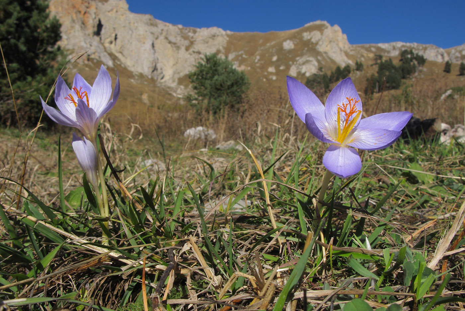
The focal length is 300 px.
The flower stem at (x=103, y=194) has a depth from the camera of 21 cm.
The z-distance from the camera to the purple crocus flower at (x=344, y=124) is 20 cm.
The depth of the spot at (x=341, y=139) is 19 cm.
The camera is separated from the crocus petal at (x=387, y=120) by 20 cm.
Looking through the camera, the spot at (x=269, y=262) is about 22 cm away.
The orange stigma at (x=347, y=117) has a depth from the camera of 19 cm.
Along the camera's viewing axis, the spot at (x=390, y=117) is 20 cm out.
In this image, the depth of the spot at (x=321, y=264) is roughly 21 cm.
